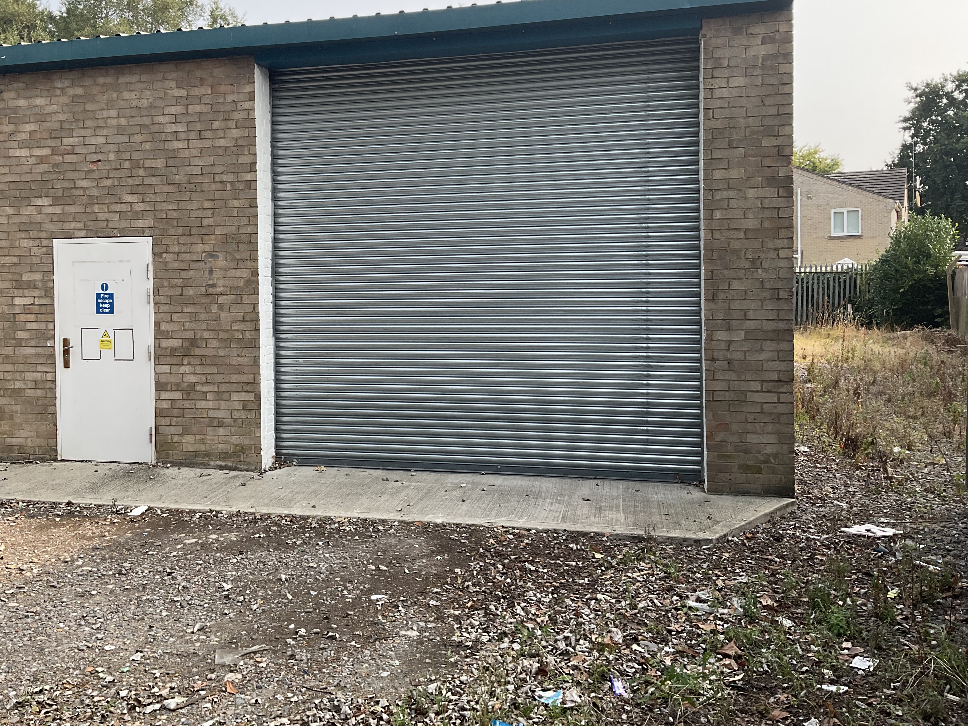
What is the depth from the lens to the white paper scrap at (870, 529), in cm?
607.6
